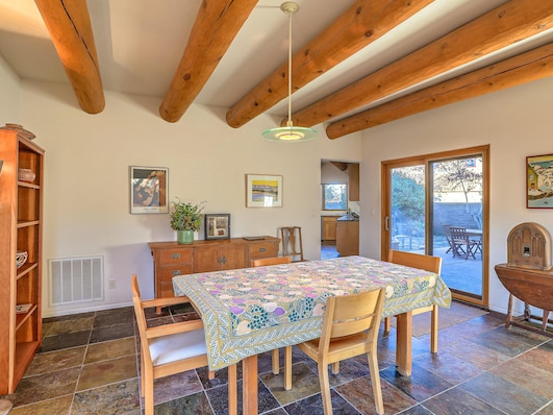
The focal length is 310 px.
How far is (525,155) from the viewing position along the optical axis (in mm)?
3341

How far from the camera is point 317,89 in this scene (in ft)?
12.1

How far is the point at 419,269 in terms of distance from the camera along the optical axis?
258 cm

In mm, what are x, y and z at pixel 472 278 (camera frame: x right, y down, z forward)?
(2581, 939, 4048)

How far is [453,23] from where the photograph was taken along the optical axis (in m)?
2.32

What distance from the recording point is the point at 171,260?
12.0ft

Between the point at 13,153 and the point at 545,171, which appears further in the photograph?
the point at 545,171

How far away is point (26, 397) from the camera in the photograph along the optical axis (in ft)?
6.93

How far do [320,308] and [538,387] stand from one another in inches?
69.2

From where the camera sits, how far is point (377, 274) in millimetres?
2364

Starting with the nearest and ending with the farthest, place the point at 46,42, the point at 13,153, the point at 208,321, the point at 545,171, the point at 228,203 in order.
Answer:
1. the point at 208,321
2. the point at 13,153
3. the point at 46,42
4. the point at 545,171
5. the point at 228,203

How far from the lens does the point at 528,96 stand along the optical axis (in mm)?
3292

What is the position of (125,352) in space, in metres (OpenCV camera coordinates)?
(-1.31, 1.26, 2.74)

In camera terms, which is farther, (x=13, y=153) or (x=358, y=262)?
(x=358, y=262)

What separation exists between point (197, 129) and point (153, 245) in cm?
166

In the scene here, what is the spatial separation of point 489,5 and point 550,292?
2.51 meters

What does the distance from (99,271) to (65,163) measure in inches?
52.5

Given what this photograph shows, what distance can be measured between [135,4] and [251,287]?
6.80 feet

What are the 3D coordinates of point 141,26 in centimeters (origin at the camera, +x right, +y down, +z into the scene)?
(-104, -139, 241)

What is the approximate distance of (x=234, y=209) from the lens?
452cm

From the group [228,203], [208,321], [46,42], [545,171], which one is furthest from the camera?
[228,203]

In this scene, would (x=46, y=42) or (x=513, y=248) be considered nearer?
(x=46, y=42)

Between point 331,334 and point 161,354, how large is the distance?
963mm
